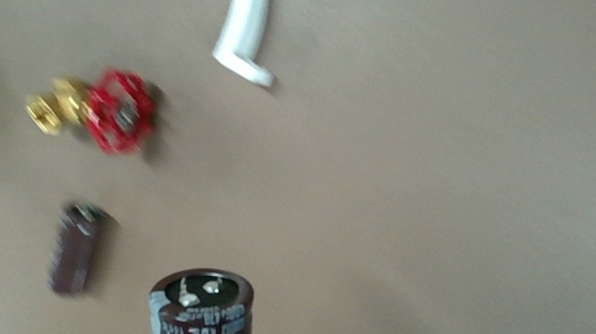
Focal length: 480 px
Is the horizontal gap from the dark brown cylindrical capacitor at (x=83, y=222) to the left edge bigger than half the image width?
no

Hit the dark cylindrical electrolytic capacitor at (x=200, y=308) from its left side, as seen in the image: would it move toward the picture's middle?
yes

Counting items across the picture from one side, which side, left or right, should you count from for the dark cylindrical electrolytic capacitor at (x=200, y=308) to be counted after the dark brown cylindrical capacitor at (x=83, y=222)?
left

